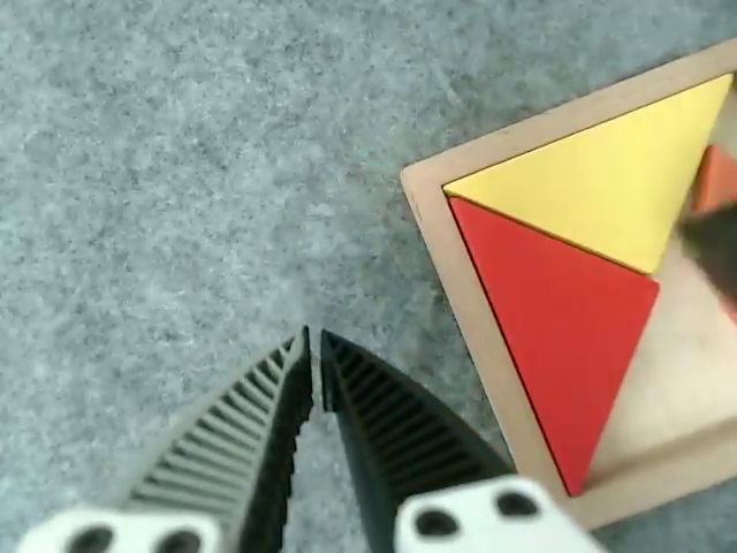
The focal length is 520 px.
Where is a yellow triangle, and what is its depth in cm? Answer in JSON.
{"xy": [599, 190], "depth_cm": 16.3}
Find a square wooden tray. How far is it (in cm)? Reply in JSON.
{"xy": [472, 287], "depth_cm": 16.2}
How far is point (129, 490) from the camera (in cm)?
8.0
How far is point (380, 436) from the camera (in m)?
0.095
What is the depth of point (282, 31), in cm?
18.1
